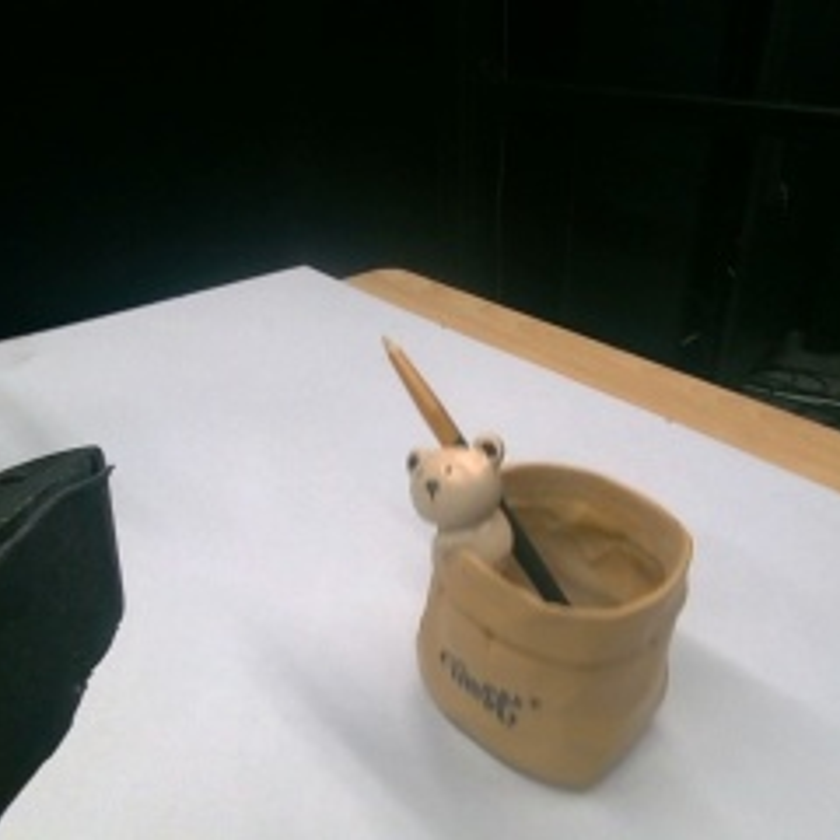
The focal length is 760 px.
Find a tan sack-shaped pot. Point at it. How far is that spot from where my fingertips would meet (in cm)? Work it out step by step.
Where the fingertips would meet: pixel (479, 464), depth: about 11.2 cm
Tan sack-shaped pot: pixel (547, 673), depth: about 21.7 cm
Forward = object depth - fingertip depth = 21.7 - 11.2 = 10.5 cm
Right of the fingertips: about 2.8 cm
Down from the fingertips: about 6.6 cm
Distance = sqrt(forward^2 + right^2 + down^2) = sqrt(10.5^2 + 2.8^2 + 6.6^2) = 12.7 cm
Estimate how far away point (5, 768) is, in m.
0.07
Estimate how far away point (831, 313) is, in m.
2.00
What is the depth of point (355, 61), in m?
1.35
